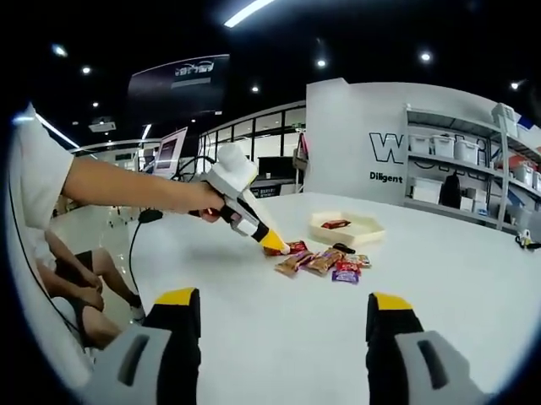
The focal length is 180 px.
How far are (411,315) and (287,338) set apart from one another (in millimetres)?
130

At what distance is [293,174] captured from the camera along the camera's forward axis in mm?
2984

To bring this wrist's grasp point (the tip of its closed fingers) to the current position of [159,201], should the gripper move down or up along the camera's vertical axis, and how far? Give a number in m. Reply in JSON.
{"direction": "up", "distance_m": 0.075}

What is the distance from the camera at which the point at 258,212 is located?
0.990ft

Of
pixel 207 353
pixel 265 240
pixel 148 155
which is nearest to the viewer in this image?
pixel 207 353

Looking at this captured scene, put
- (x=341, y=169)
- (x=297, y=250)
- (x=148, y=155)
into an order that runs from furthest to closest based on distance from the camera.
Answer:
(x=148, y=155)
(x=341, y=169)
(x=297, y=250)

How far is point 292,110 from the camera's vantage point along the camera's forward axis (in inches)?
135.15

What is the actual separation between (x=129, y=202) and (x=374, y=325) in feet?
1.064

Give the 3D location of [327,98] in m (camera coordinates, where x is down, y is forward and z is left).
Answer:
(-1.912, 2.426, -0.778)

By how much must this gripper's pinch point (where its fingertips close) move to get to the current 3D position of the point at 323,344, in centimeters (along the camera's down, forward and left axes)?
(7.7, 1.2, -3.2)

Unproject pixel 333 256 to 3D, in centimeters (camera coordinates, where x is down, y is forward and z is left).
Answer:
(7.6, 30.1, -9.4)

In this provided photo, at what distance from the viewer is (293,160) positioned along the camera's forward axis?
266.1 centimetres

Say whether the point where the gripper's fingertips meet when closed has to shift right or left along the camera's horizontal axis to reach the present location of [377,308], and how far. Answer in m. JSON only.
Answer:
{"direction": "right", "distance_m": 0.044}

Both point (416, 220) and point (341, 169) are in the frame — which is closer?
point (416, 220)

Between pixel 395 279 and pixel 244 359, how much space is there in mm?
256

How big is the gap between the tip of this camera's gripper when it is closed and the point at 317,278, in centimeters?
15.0

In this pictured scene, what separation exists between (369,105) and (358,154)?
855mm

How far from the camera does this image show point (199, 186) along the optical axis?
0.262m

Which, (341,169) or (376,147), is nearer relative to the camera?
(376,147)

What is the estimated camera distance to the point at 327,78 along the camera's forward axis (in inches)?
91.83

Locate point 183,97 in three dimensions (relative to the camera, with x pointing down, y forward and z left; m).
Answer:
(-0.544, 0.607, 0.455)

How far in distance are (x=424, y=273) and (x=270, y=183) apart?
235.0cm

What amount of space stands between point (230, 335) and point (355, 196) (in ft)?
9.011

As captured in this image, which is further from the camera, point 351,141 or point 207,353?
point 351,141

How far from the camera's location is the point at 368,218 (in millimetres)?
488

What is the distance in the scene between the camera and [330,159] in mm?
2671

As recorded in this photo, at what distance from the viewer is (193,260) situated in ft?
0.961
